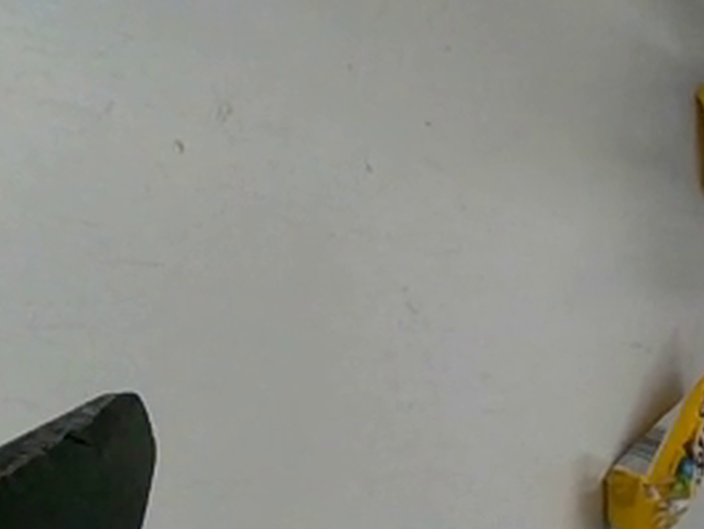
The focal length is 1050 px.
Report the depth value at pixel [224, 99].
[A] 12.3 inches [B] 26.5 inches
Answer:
A
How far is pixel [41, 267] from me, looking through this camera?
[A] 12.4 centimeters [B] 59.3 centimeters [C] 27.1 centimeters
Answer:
C
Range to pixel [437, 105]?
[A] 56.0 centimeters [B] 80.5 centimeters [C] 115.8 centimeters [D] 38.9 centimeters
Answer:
D
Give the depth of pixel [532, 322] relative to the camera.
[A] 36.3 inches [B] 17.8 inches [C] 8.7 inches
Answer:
B
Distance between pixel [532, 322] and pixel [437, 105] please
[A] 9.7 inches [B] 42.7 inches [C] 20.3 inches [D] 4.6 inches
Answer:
D
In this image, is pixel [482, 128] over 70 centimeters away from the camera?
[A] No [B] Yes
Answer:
A
